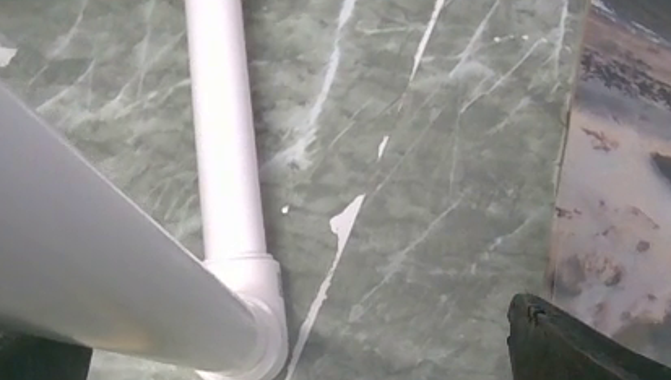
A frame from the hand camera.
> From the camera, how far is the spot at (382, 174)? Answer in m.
Looks like 0.312 meters.
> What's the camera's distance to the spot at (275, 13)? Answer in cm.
About 33.5 centimeters from the camera.
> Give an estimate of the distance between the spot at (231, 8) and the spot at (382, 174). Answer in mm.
It's about 98 millimeters.
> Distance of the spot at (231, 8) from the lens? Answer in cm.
Roughly 30.9 centimeters.
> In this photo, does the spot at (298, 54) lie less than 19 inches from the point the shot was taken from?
yes
